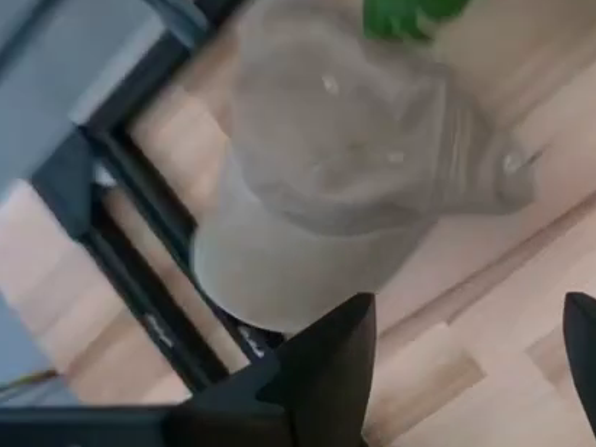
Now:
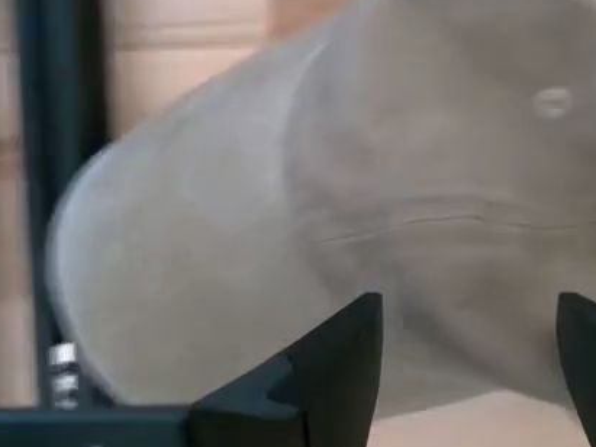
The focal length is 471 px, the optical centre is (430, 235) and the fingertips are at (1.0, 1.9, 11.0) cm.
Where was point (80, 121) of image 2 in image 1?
[176, 221]
